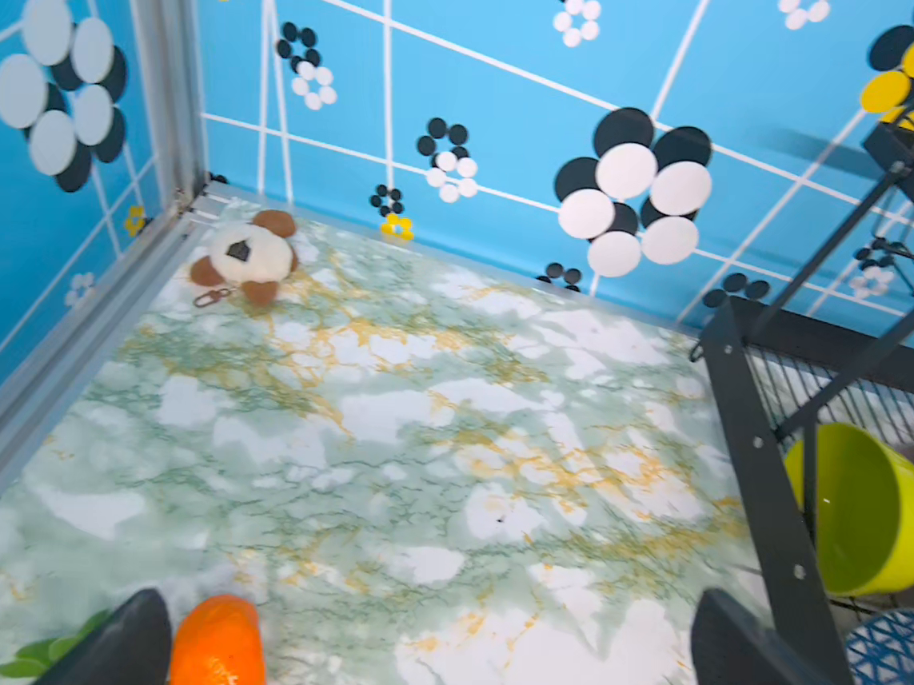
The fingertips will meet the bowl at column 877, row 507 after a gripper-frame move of 318 mm to the right, 193 mm down and 214 mm forward.
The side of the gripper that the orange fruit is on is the left.
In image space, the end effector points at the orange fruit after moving down.
